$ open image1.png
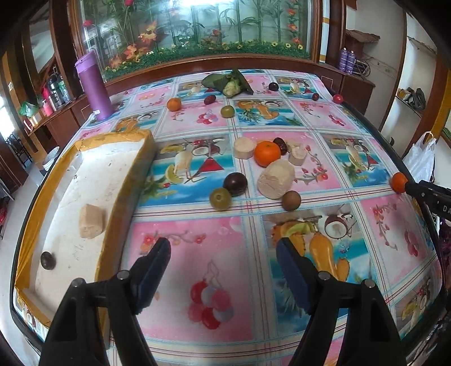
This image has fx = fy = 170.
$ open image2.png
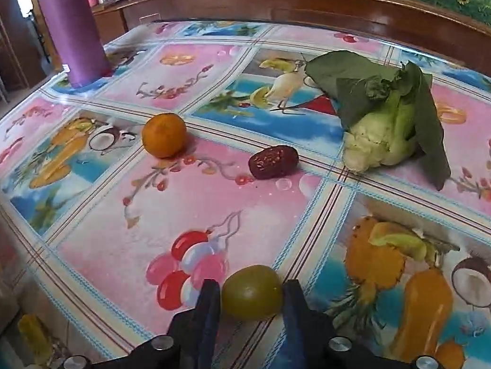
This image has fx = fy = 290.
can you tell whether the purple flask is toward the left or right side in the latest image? left
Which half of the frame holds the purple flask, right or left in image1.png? left
